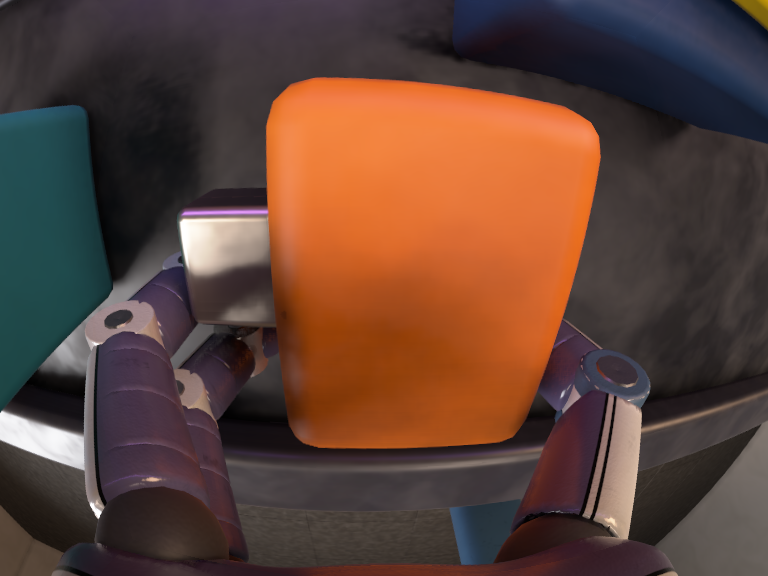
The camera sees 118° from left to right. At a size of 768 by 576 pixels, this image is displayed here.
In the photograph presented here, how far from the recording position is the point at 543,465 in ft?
0.202

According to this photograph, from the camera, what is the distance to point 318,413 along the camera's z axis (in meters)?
0.074

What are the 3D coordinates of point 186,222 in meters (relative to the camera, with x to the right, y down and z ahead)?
(-0.043, -0.014, 0.072)

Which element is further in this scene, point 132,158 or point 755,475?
point 755,475

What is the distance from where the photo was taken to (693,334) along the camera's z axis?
20.7 centimetres

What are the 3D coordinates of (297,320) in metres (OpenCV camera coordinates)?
(-0.015, 0.006, 0.064)

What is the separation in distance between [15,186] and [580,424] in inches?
7.29

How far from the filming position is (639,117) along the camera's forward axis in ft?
0.460

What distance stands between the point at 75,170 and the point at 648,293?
1.013 feet

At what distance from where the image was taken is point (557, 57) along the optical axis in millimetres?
90

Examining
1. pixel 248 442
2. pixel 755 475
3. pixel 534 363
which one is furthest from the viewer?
pixel 755 475

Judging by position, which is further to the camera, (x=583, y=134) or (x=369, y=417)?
(x=369, y=417)

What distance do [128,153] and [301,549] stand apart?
254.2 cm

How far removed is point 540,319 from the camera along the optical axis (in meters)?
0.067

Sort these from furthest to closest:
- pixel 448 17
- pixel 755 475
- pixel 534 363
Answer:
pixel 755 475, pixel 448 17, pixel 534 363

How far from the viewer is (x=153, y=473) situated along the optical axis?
0.038 metres

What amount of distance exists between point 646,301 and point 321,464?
213mm

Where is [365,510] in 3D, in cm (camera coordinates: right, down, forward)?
(-1.2, 13.9, 20.3)

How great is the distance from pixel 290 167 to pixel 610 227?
17.4 centimetres

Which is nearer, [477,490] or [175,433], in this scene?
[175,433]

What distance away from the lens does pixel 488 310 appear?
0.213ft

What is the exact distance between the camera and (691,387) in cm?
23.5

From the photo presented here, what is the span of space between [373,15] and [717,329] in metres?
0.314
